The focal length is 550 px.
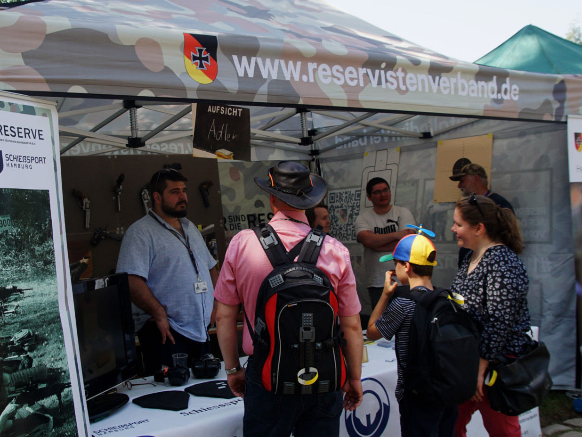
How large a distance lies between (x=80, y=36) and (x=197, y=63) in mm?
537

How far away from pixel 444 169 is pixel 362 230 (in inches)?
39.9

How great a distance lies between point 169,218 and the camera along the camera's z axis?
10.7ft

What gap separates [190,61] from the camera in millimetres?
2437

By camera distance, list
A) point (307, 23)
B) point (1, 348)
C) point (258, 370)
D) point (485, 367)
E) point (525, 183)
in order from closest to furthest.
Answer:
point (1, 348) < point (258, 370) < point (485, 367) < point (307, 23) < point (525, 183)

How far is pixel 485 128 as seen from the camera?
5194mm

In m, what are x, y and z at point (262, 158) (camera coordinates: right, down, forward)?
(-0.33, -0.68, 6.21)

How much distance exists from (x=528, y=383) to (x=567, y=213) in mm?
2482

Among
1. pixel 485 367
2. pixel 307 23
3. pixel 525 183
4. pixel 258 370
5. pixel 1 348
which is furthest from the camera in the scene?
pixel 525 183

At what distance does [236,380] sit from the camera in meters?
2.17

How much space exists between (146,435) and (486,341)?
1.60 metres

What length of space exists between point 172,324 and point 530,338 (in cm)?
185

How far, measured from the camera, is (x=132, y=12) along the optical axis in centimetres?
282

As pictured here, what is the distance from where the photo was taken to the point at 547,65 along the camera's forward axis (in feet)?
15.4

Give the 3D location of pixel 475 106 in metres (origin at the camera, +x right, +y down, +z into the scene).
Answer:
(1.16, -0.71, 3.63)

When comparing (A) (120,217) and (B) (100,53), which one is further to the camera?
(A) (120,217)

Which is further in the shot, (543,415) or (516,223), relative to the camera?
(543,415)

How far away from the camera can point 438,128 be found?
18.3 ft

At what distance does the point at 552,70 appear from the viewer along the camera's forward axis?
458cm

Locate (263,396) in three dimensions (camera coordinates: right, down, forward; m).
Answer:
(-0.10, 0.65, 2.01)

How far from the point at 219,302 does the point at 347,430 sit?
106 cm

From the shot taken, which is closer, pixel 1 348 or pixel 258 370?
pixel 1 348

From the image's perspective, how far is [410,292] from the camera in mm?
2384
